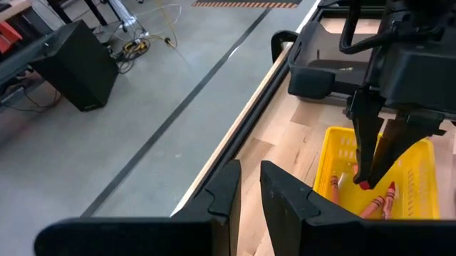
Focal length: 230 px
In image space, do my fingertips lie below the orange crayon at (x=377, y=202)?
No.
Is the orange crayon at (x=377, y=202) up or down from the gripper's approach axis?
It's down.
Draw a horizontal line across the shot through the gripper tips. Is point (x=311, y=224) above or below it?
Point (x=311, y=224) appears below the gripper tips in the shot.
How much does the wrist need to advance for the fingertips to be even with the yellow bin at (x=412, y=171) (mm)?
146 mm more.
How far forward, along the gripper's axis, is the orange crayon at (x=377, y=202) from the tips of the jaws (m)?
I'd say 0.136 m.
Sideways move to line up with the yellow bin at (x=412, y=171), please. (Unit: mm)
About 209 mm right, I think.
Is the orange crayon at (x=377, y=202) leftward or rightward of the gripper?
Hmm, right.
